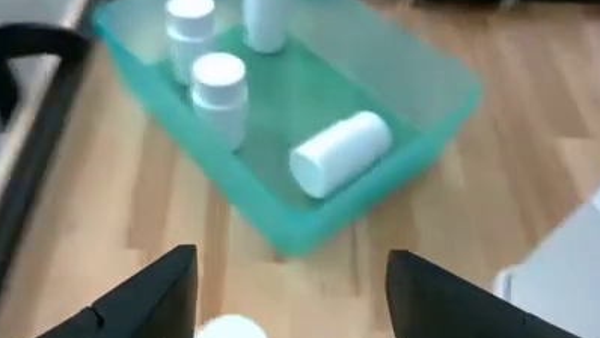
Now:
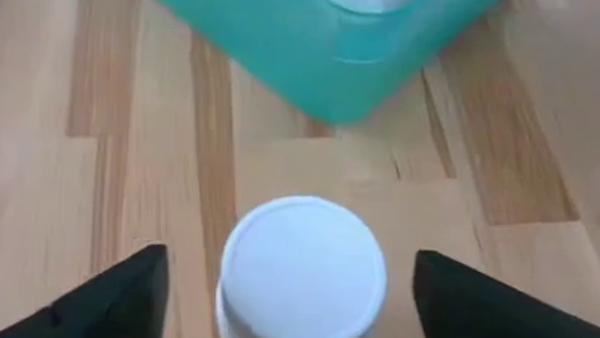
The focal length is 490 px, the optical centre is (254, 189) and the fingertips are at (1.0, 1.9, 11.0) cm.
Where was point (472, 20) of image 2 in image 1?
[393, 190]
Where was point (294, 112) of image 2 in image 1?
[267, 245]
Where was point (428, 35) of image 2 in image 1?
[356, 204]
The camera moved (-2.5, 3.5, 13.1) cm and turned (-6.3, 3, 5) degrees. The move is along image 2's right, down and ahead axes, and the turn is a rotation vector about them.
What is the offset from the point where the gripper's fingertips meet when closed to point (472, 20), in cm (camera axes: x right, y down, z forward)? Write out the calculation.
Match in image 1: (393, 190)
Lens distortion: small
Without the rotation = (393, 190) rotated by (6.3, -3, -5) degrees = (364, 125)
Shift in x = 364 − 472 = -108 px
Pixels from centre = 364 − 254 = 110 px
Depth = (focal length × move right − pixels from centre × move ahead) ÷ shift = (490 × (-2.5) − 110 × 13.1) ÷ (-108) = (-1225 − 1441) ÷ (-108) = -2666 ÷ (-108) = 24.7 cm
Right of the camera = (x − centre x) × depth ÷ focal length = (472 − 254) × 24.7 ÷ 490 = 11.0 cm
Down from the camera = (y − centre y) × depth ÷ focal length = (20 − 189) × 24.7 ÷ 490 = -8.5 cm
From the fingertips = (right, down, depth) − fingertips = (11.0, -8.5, 24.7) − (1.0, 1.9, 11.0) = (10.0, -10.4, 13.7) cm
Between the fingers? no
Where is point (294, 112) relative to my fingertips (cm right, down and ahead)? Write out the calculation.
Match in image 1: (267, 245)
Lens distortion: small
Without the rotation = (267, 245) rotated by (6.3, -3, -5) degrees = (244, 191)
Shift in y = 191 − 112 = 79 px
Pixels from centre = 191 − 189 = 2 px
Depth = (focal length × move down − pixels from centre × move ahead) ÷ shift = (490 × 3.5 − 2 × 13.1) ÷ 79 = (1715 − 26.2) ÷ 79 = 1688.8 ÷ 79 = 21.4 cm
Right of the camera = (x − centre x) × depth ÷ focal length = (294 − 254) × 21.4 ÷ 490 = 1.7 cm
Down from the camera = (y − centre y) × depth ÷ focal length = (112 − 189) × 21.4 ÷ 490 = -3.4 cm
From the fingertips = (right, down, depth) − fingertips = (1.7, -3.4, 21.4) − (1.0, 1.9, 11.0) = (0.7, -5.3, 10.4) cm
Between the fingers? no
